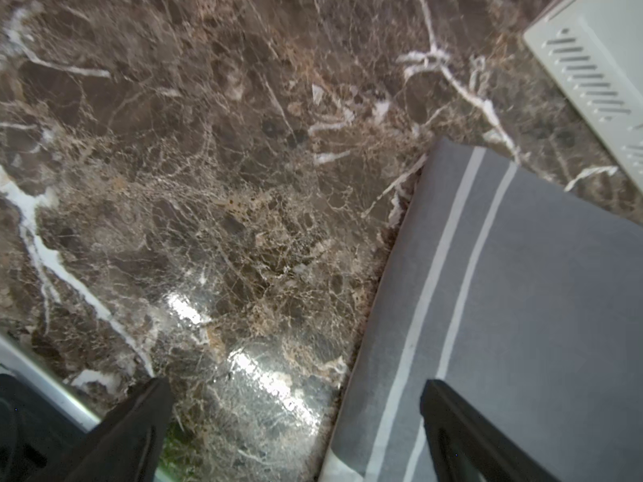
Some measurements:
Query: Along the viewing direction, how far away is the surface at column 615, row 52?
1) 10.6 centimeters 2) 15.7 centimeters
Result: 2
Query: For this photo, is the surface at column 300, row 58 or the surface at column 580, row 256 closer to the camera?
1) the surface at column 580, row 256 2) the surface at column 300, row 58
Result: 2
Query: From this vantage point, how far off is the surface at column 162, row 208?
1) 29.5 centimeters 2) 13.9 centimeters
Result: 2
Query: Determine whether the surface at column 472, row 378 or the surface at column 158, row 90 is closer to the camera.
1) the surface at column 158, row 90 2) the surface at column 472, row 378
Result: 1
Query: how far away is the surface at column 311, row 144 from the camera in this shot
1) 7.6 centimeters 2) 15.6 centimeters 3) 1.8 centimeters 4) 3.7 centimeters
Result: 2
